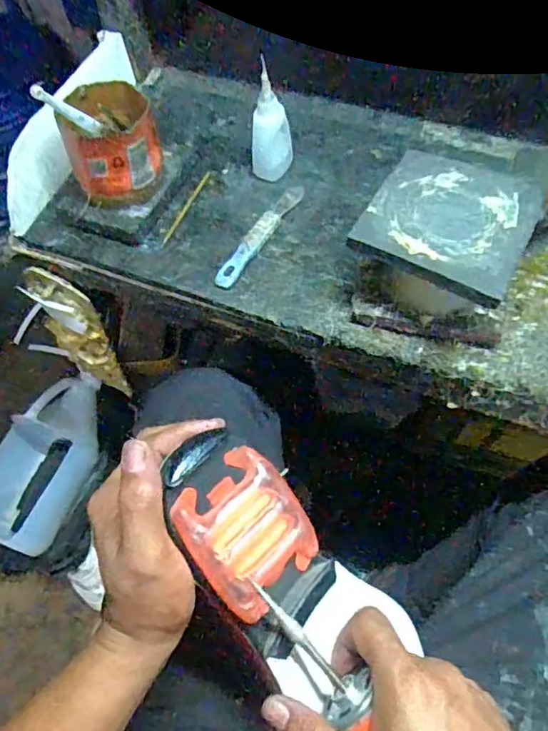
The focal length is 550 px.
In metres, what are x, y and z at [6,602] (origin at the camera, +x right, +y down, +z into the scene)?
(-0.452, 0.400, 0.930)

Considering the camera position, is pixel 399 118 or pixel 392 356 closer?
pixel 392 356

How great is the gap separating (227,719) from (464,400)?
0.29 meters

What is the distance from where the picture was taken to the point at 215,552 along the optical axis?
0.30 m

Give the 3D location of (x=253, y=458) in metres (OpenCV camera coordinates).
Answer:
(-0.012, 0.056, 0.330)

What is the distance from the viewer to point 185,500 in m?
0.31

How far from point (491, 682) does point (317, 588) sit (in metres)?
0.17

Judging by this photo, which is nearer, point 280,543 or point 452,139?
point 280,543

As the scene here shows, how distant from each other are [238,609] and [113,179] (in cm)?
36.3

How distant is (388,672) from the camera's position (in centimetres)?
27.9

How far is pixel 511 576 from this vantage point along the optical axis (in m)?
0.44

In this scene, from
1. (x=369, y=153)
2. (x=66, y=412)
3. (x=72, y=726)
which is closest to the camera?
(x=72, y=726)

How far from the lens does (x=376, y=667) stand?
28.5 cm

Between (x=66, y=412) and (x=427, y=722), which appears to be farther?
(x=66, y=412)

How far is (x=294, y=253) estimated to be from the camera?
0.49m

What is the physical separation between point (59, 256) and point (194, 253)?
128 millimetres

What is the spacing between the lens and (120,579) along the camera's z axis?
0.29 metres

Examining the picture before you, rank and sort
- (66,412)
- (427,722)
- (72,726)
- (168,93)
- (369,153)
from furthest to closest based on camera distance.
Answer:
(66,412), (168,93), (369,153), (72,726), (427,722)

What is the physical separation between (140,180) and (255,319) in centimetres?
16.2

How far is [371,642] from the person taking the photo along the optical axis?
297 mm

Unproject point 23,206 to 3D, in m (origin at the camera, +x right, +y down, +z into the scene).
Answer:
(-0.235, -0.149, 0.516)

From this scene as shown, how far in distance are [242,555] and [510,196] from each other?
321 mm

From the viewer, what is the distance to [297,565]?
1.112 ft
